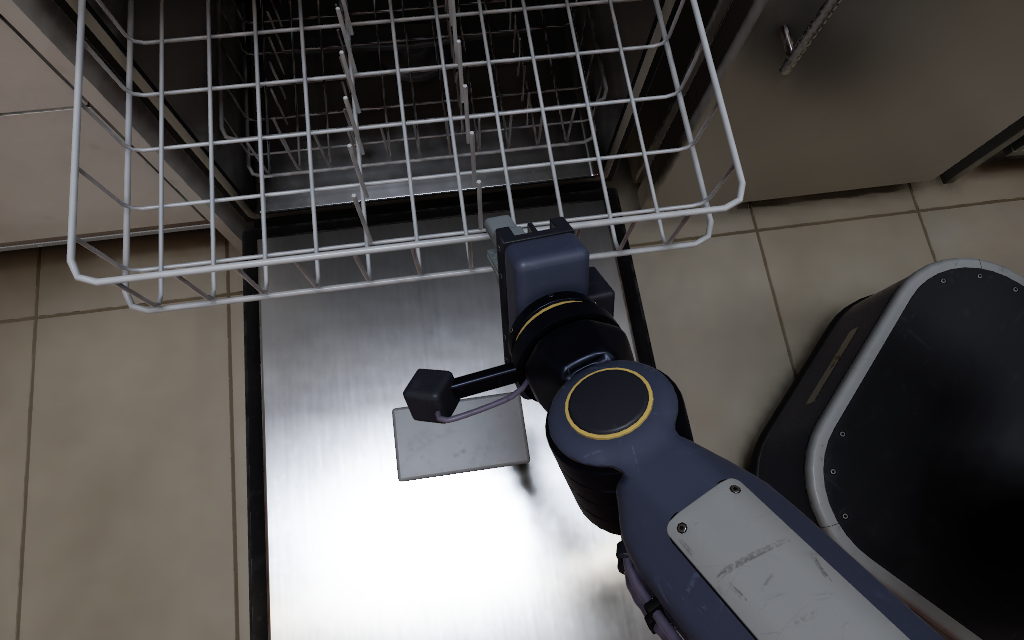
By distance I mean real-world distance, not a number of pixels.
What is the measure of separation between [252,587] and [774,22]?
91.4 cm

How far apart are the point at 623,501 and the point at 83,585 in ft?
3.339

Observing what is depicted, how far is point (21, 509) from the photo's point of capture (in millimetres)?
970

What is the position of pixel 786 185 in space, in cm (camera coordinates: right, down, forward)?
(46.5, -22.8, 106.6)

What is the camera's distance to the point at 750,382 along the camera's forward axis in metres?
1.072

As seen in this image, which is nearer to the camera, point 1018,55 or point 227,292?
point 1018,55

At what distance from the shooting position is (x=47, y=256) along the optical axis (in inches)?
42.57

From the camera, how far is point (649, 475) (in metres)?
0.266

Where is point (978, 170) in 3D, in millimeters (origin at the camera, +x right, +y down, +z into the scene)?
(892, -286, 1203)

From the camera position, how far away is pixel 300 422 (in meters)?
0.868

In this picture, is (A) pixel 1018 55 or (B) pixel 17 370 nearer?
(A) pixel 1018 55

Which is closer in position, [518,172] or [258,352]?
[258,352]

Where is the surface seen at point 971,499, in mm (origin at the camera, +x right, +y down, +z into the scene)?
(573, 224, 785)

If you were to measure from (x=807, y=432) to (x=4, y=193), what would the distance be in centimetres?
108.6

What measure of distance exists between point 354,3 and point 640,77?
1.932ft

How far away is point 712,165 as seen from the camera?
0.954 m

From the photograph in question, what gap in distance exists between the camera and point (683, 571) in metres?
0.241

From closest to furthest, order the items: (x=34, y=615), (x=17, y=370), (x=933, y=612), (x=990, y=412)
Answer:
(x=933, y=612) < (x=990, y=412) < (x=34, y=615) < (x=17, y=370)

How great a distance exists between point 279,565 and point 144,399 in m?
0.410

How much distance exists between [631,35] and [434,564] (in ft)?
2.344

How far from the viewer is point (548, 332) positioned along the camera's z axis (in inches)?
14.34

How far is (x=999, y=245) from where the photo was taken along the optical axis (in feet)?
3.811

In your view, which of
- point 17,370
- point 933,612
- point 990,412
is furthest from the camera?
point 17,370
